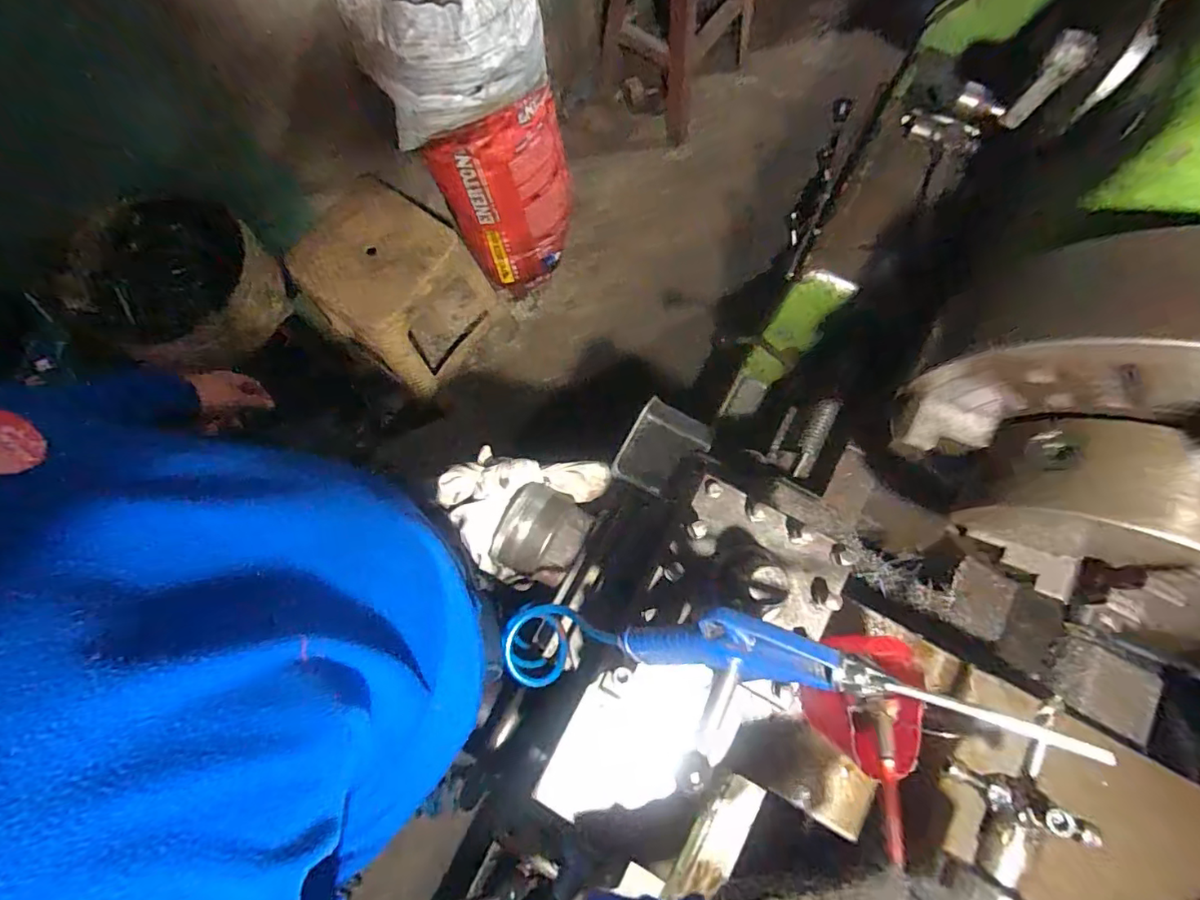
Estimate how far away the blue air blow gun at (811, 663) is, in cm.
31.8
